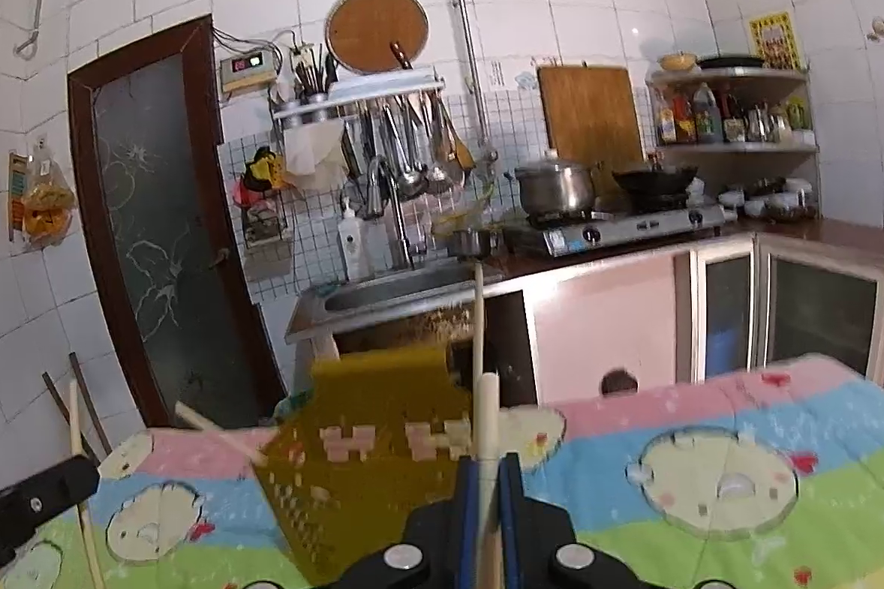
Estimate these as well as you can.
Query: Can you estimate how wide the pot seen at [556, 187] actually is? Answer in a sentence.
Result: It measures about 0.23 meters.
Query: Depth of the pot seen at [556, 187] from the viewer? Tell me briefly.
Result: 1.33 meters, roughly.
